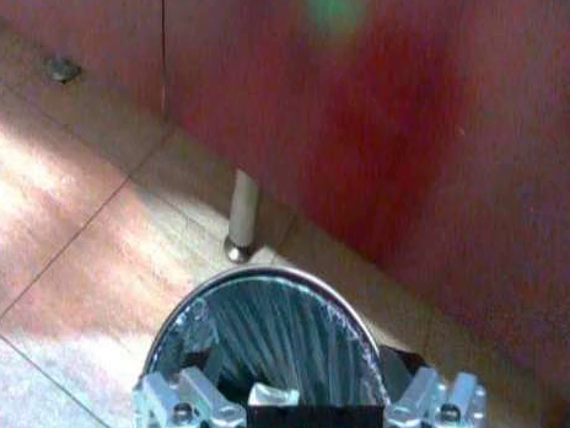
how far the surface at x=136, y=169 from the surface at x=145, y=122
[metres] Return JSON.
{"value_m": 0.111}
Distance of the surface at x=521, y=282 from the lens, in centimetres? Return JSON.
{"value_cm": 46.4}
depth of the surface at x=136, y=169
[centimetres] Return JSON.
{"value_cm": 80.2}
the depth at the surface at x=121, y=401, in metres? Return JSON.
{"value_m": 0.576}
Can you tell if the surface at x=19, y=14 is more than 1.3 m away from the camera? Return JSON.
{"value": false}
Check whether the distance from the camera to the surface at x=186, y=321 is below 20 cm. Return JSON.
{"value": false}
